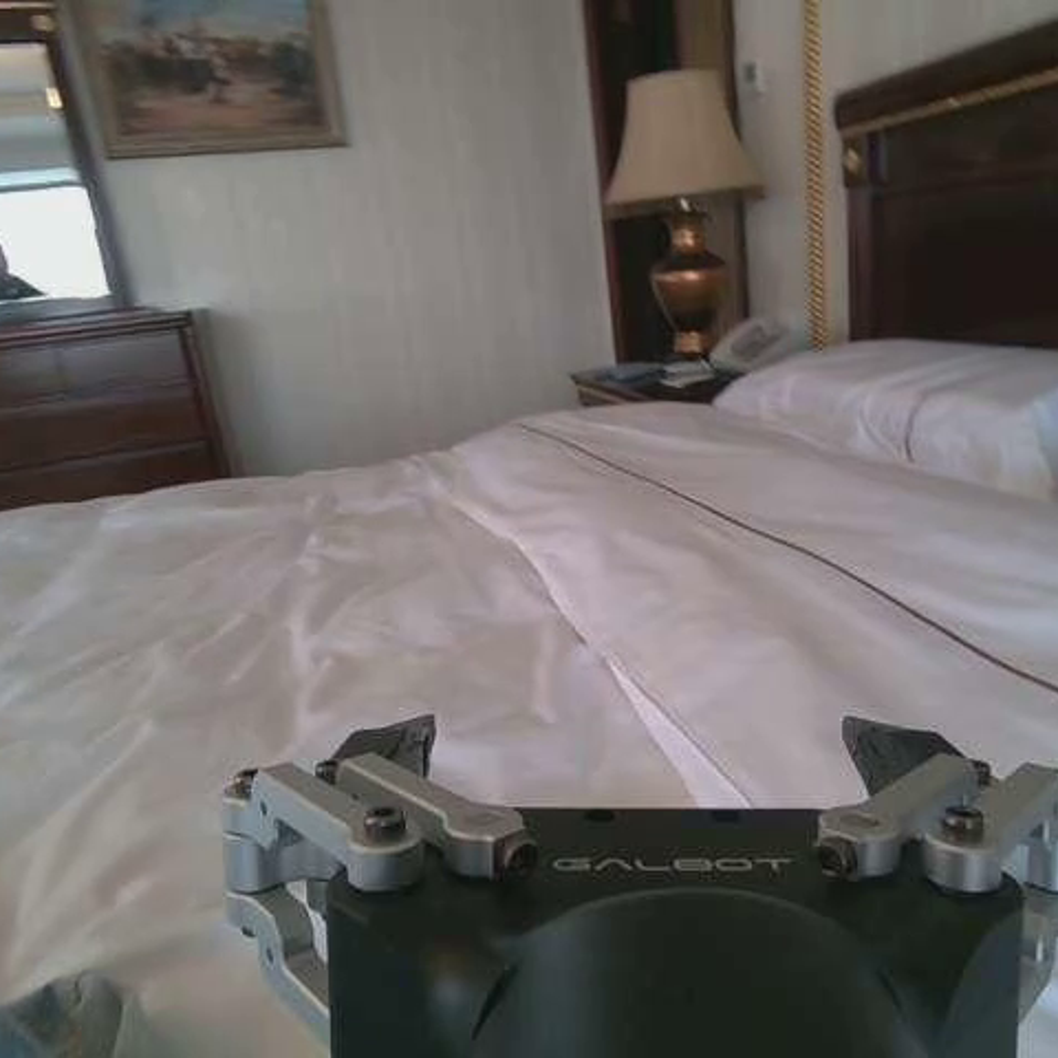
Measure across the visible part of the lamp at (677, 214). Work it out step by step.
Real span ≈ 57.1 cm
Edge pixels: (659, 303), (707, 72)
Apparent span = √((707 - 659)² + (303 - 72)²) = 236 px
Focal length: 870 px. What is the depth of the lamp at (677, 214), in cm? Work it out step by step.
Distance from the camera = focal length × real span / apparent span = 870 × 57.1 / 236 = 210.5 cm
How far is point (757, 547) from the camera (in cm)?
71.4
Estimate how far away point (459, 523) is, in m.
1.101
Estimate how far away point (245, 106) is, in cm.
296.8
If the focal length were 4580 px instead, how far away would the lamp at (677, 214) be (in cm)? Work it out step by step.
Distance from the camera = focal length × real span / apparent span = 4580 × 57.1 / 236 = 1108.1 cm
